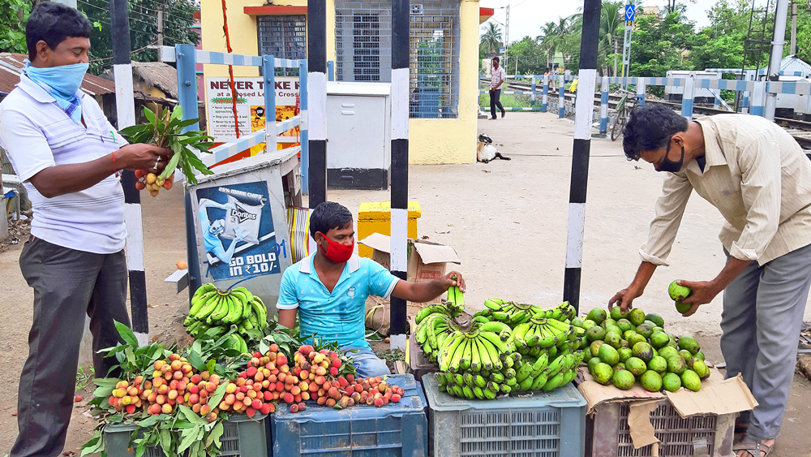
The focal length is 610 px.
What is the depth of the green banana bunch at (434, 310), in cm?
350.2
